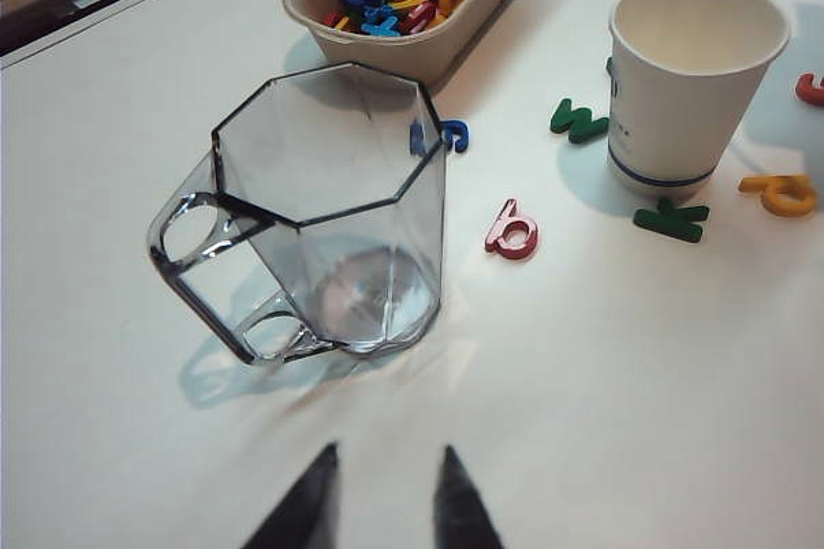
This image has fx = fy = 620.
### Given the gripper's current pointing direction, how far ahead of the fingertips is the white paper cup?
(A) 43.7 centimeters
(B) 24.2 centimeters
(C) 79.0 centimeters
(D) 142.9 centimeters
(B)

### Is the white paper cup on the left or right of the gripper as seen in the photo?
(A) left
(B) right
(B)

